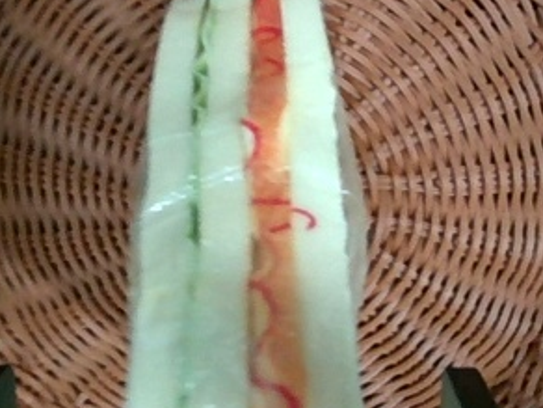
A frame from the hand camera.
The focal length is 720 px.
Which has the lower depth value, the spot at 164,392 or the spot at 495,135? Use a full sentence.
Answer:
Between the spot at 164,392 and the spot at 495,135, the lens is nearest to the spot at 164,392.
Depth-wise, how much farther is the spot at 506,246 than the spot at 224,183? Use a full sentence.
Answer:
In this image, the spot at 506,246 is behind the spot at 224,183 by roughly 6.9cm.
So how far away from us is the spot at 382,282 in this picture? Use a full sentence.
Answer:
The camera sees the spot at 382,282 at a depth of 25.2cm.
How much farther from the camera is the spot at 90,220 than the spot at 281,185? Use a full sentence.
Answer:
The extra depth of the spot at 90,220 over the spot at 281,185 is 7.9cm.
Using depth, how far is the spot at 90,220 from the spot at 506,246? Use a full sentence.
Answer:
Taking depth into account, the spot at 90,220 and the spot at 506,246 are 14.4cm apart.
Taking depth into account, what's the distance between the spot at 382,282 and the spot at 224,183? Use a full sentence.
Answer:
The vector from the spot at 382,282 to the spot at 224,183 has a length of 9.5cm.
